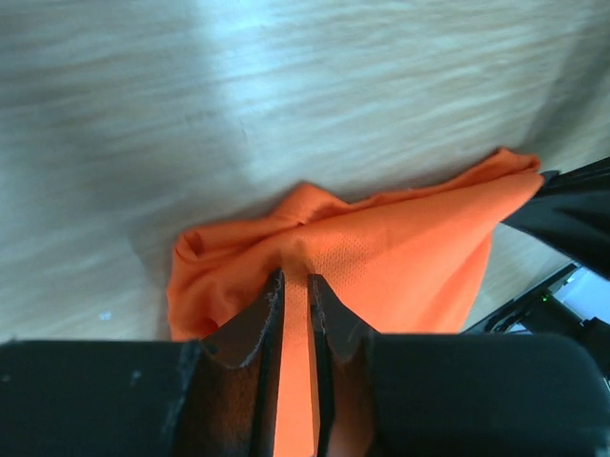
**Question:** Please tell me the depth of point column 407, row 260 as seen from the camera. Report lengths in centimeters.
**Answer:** Around 17 centimeters

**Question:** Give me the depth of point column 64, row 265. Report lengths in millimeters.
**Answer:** Around 107 millimeters

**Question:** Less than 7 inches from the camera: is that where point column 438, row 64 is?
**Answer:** Yes

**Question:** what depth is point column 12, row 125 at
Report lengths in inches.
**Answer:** Around 3 inches

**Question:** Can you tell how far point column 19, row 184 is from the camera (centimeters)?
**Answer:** Around 9 centimeters

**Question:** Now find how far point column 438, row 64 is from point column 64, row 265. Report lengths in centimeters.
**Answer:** Around 14 centimeters

